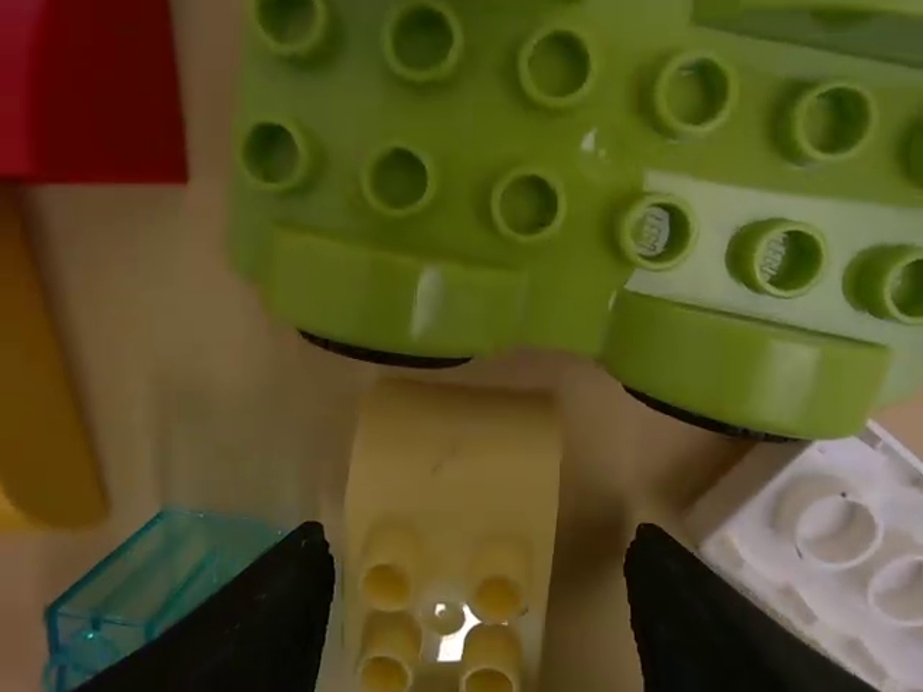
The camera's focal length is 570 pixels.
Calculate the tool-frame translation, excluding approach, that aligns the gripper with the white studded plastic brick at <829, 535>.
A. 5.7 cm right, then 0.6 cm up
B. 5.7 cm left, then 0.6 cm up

A. 5.7 cm right, then 0.6 cm up

